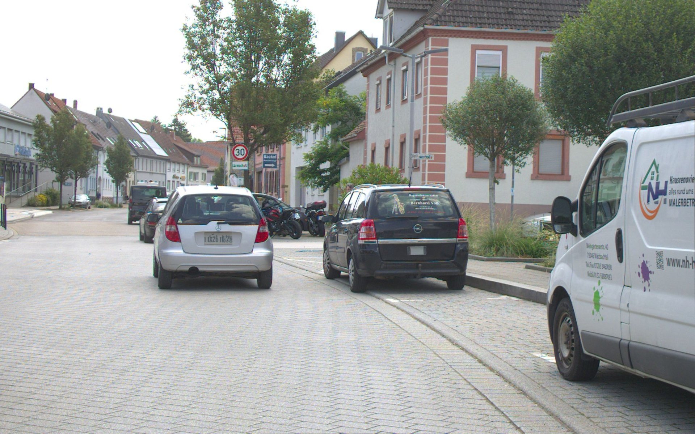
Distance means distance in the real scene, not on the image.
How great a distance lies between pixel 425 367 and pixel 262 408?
238 centimetres

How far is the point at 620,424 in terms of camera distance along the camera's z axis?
314 inches

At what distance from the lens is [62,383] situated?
989cm

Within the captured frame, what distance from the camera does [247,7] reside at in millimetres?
45388

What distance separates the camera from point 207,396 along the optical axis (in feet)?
30.1

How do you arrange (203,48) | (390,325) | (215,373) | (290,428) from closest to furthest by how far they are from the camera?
(290,428) < (215,373) < (390,325) < (203,48)

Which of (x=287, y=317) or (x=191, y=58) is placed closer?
(x=287, y=317)

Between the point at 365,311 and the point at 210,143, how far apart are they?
93.8ft

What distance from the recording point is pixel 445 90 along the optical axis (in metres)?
42.2

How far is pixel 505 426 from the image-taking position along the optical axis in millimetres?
8097

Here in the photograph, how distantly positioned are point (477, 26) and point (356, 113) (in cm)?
2094

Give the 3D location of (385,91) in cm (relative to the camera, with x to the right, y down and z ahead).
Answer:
(171, -511, 5256)

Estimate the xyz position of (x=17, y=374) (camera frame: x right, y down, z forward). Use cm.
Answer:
(-272, 134, 1030)

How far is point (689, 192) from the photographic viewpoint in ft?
24.2

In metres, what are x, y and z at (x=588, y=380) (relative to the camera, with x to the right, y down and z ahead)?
(1.86, 1.27, 9.47)

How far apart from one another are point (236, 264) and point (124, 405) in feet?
30.9

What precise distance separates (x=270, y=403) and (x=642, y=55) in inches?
448

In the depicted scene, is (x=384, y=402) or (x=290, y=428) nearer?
(x=290, y=428)

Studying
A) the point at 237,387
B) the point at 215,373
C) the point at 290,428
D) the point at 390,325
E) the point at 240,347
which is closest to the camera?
the point at 290,428

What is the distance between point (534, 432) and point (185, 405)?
2.53 m

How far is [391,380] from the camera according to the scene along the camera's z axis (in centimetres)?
995

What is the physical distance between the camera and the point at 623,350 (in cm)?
855

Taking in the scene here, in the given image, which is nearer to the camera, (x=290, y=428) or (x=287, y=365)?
(x=290, y=428)
